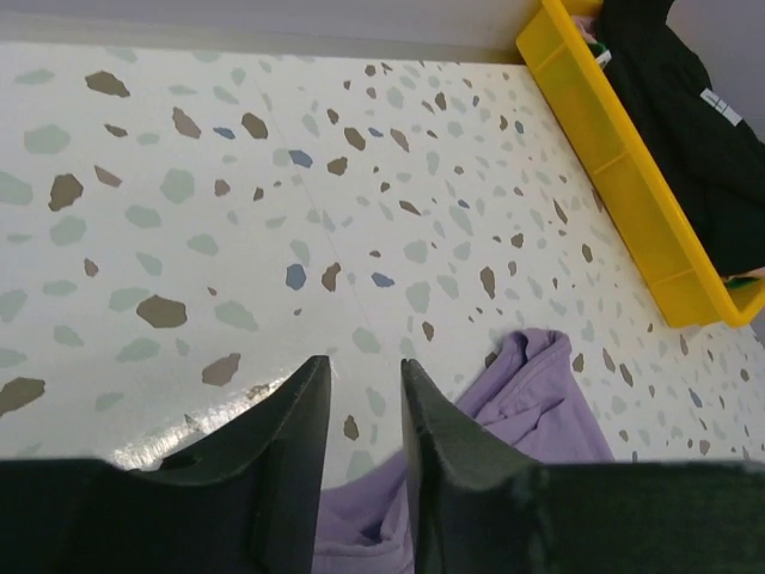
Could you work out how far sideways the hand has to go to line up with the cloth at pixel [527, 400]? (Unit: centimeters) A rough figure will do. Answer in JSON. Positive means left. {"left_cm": -10}
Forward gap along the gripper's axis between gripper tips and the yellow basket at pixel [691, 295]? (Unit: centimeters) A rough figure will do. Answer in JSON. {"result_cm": 20}
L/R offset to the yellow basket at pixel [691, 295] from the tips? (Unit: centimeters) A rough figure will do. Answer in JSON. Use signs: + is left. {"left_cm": -29}
